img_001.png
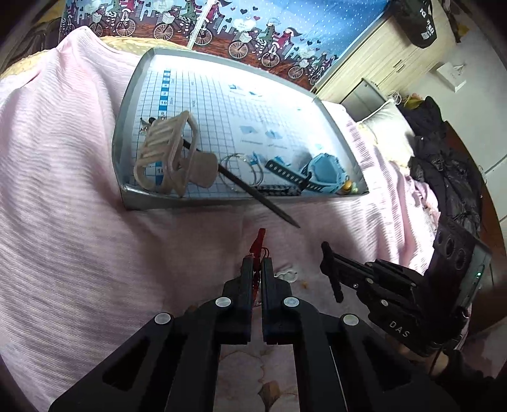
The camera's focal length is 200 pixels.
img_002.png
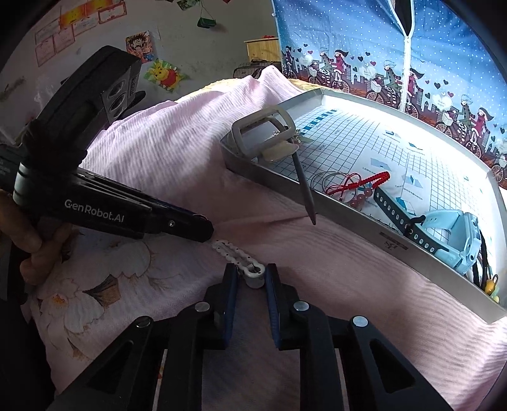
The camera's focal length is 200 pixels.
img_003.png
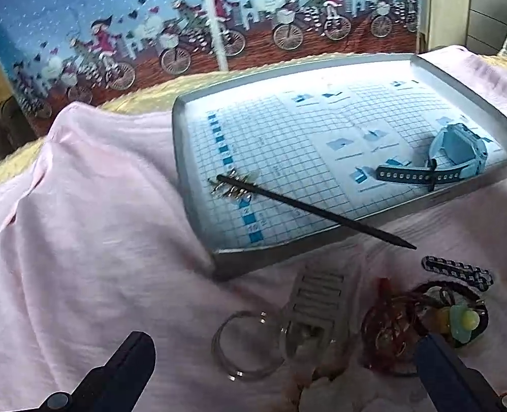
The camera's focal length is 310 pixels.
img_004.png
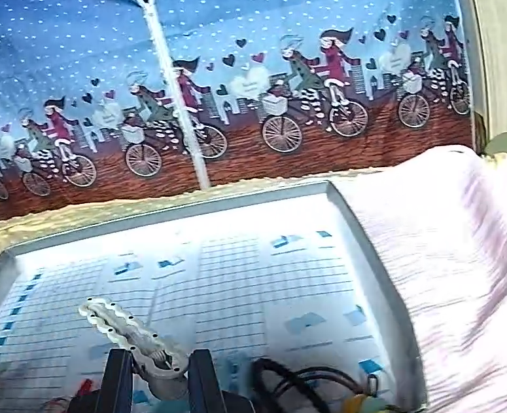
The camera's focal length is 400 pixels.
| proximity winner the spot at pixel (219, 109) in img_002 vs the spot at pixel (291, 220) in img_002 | the spot at pixel (291, 220) in img_002 |
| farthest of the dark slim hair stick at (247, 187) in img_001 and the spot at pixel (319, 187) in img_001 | the spot at pixel (319, 187) in img_001 |
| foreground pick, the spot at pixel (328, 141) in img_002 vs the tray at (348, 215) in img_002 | the tray at (348, 215) in img_002 |
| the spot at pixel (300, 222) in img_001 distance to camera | 216 mm |
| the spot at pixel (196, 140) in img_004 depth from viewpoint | 1000 mm |
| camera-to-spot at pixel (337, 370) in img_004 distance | 226 mm |
